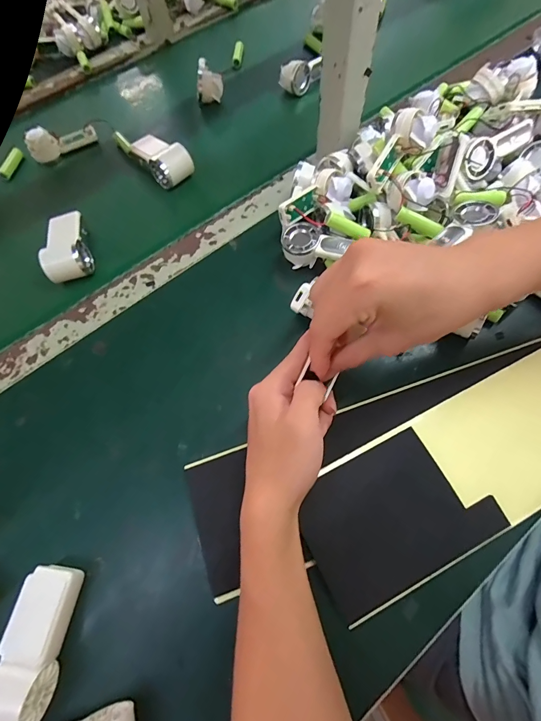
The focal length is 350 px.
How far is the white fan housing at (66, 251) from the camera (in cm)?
41.5
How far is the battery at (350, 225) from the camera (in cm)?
36.4
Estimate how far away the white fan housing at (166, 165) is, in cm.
46.7
